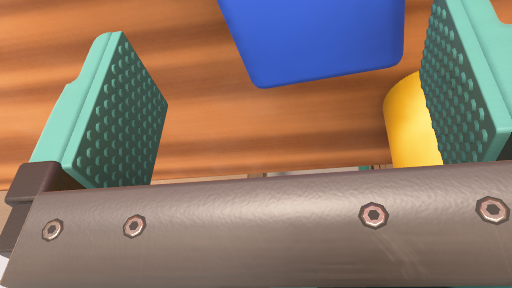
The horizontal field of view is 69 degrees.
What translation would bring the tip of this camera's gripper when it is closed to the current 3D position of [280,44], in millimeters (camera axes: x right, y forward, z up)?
(2, 6, 5)

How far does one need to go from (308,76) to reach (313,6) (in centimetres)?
3.1

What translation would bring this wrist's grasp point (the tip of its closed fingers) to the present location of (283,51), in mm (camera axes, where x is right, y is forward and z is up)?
(3, 8, 3)

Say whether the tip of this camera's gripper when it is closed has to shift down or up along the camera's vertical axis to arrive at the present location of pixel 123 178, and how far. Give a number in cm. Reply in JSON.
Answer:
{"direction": "down", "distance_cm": 4.1}

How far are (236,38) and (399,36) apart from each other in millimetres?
57

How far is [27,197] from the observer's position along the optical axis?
87 mm

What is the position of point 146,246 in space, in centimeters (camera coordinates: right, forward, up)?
(-2.0, 6.8, -1.8)

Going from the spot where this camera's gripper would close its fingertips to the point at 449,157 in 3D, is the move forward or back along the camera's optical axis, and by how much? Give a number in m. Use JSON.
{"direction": "back", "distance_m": 0.022}

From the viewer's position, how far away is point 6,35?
0.656 feet

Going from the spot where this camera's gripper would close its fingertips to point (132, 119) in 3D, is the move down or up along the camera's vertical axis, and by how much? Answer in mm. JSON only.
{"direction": "down", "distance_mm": 23}

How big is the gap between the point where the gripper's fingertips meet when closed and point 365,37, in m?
0.03

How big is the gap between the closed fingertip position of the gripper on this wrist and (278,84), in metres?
0.02

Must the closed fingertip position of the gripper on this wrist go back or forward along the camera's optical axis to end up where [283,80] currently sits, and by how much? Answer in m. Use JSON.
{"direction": "forward", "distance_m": 0.020}

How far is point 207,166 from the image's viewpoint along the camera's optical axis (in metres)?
0.30

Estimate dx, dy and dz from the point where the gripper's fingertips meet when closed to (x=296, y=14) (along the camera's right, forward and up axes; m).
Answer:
(0.006, -0.005, 0.012)

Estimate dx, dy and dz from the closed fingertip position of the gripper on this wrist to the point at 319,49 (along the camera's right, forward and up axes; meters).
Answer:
(0.016, 0.007, 0.003)

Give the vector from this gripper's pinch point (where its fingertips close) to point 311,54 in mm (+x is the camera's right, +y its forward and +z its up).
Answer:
(13, 9, 2)

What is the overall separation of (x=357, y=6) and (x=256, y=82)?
0.05 m

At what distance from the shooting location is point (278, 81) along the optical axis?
0.487 feet

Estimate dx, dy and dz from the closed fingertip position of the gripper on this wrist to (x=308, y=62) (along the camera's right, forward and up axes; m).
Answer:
(0.012, 0.012, 0.000)
